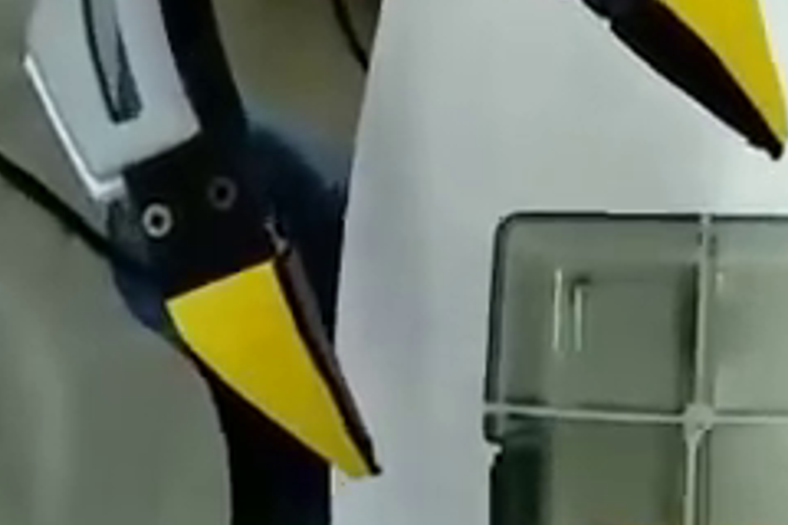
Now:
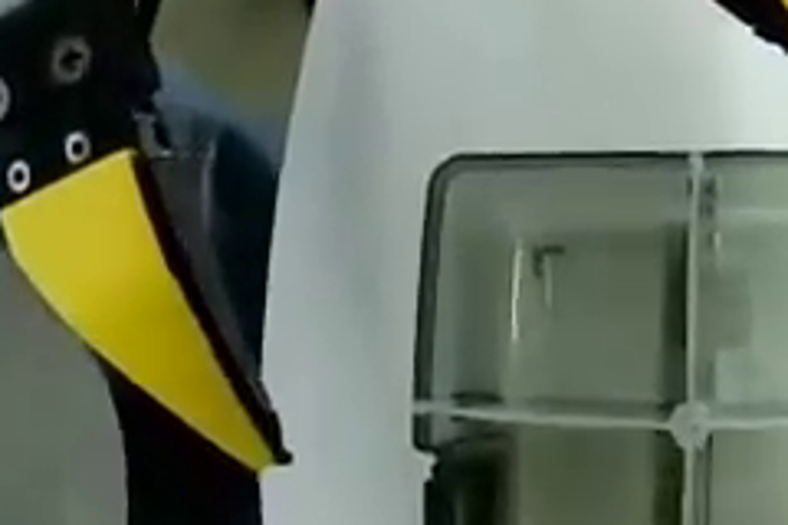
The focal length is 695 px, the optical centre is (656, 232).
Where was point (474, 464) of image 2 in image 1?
[523, 452]
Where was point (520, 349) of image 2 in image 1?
[559, 359]
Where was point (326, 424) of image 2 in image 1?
[396, 422]
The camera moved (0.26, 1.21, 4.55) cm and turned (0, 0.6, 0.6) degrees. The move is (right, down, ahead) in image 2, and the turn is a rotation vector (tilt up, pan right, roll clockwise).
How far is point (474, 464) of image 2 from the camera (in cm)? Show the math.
Same point in image 1: (523, 452)
Lens distortion: too large to triangulate
Depth by eye: about 15.4 cm
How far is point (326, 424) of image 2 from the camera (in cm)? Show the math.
Same point in image 1: (396, 422)
Lens distortion: too large to triangulate
Depth by eye: about 18.2 cm
